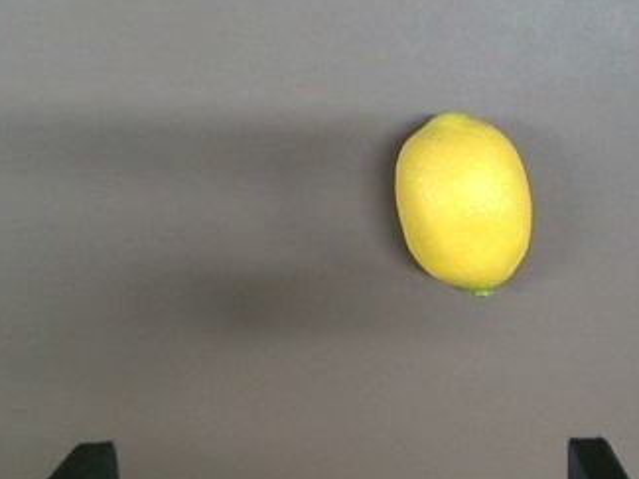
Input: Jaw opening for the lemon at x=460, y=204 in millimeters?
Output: 65
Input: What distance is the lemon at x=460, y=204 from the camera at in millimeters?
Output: 346
